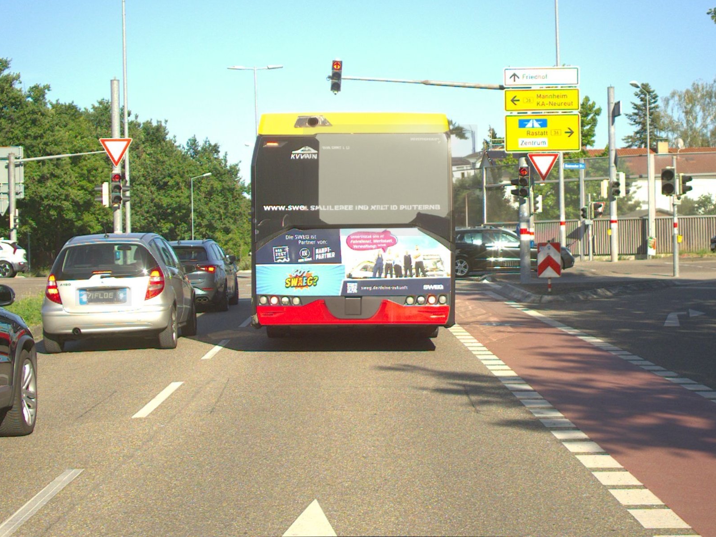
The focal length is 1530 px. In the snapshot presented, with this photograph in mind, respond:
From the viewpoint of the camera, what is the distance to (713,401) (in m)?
14.2

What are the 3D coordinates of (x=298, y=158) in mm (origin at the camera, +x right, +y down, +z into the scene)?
(-736, -1352, 18960)

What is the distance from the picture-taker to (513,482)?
9708mm

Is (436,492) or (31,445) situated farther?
(31,445)

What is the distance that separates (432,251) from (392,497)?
10051 millimetres

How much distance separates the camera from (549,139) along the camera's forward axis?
40437 millimetres

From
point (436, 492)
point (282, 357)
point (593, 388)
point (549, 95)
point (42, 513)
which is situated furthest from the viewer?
point (549, 95)

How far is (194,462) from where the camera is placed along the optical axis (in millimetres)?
10452

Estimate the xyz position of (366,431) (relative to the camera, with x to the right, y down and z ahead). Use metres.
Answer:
(0.06, 1.27, 12.09)

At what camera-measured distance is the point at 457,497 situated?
29.8 feet

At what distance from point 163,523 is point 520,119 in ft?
108

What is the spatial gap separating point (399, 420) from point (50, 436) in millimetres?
2850

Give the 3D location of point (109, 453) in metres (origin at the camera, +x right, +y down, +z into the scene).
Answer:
(-1.78, 1.32, 11.03)

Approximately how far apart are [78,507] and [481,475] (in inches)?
105

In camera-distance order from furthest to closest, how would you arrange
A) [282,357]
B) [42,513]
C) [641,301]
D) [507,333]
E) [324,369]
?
1. [641,301]
2. [507,333]
3. [282,357]
4. [324,369]
5. [42,513]

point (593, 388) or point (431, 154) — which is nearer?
point (593, 388)

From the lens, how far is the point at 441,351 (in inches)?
784

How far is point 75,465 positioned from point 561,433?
3802 millimetres

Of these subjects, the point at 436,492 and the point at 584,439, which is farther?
the point at 584,439

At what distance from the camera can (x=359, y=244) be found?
18919 mm

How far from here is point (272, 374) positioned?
1683 cm

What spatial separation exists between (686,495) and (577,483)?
0.74 m

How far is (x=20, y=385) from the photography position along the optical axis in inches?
448
